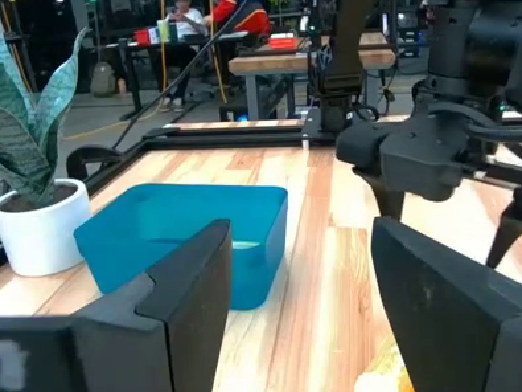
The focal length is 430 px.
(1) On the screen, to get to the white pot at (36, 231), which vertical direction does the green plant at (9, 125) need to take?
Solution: down
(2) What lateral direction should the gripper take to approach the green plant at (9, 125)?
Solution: left
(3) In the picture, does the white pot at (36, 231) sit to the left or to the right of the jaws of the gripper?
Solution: left
